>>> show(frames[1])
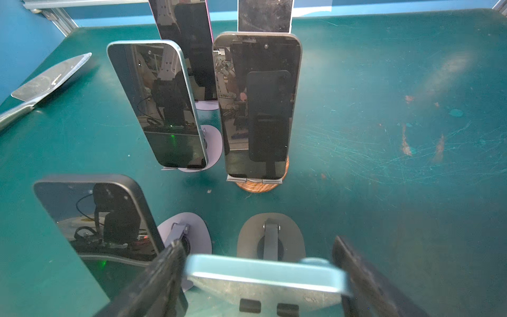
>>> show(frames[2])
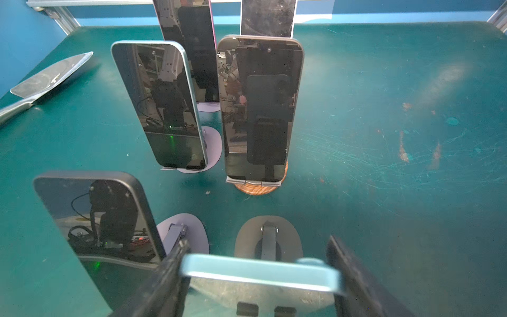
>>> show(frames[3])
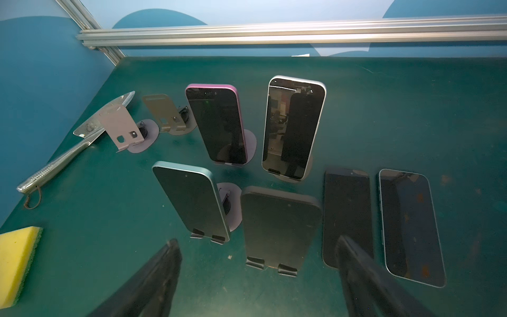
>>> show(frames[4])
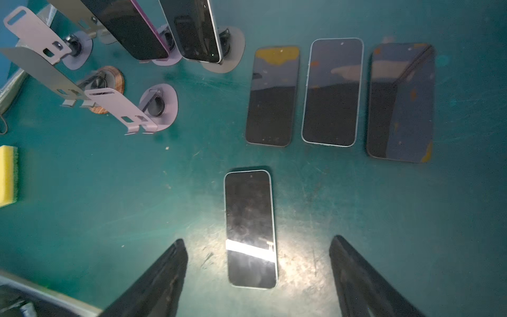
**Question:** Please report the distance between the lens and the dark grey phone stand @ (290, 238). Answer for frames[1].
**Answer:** About 222 millimetres.

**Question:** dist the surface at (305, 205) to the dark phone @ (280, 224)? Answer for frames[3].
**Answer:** About 41 millimetres.

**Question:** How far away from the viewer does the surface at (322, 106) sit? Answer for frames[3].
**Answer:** About 217 millimetres.

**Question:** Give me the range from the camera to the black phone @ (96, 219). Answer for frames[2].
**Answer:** About 118 millimetres.

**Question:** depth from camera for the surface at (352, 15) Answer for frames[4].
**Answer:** About 269 millimetres.

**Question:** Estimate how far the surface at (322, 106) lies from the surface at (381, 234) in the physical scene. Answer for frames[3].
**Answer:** About 211 millimetres.

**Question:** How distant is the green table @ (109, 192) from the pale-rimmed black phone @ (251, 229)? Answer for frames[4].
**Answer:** About 269 millimetres.

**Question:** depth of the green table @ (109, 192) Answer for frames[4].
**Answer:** About 323 millimetres.

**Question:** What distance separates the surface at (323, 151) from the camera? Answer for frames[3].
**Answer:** About 346 millimetres.

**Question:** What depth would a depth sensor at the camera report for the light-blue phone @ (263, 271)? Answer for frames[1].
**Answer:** About 68 millimetres.

